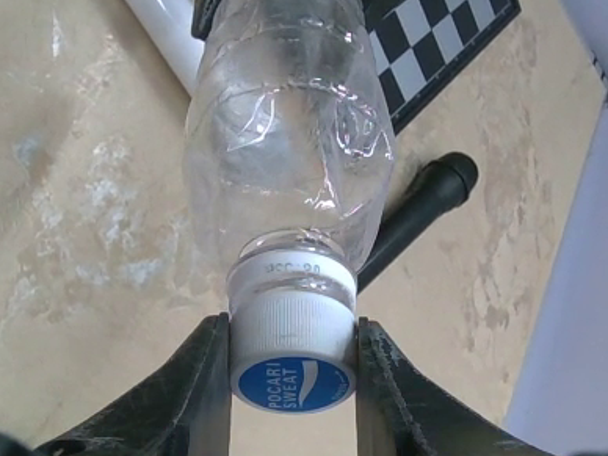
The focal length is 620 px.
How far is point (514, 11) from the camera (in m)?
0.651
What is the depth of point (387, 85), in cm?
51.8
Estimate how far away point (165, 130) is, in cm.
40.9
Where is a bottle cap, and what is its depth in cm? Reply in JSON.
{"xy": [293, 336], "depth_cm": 13.2}
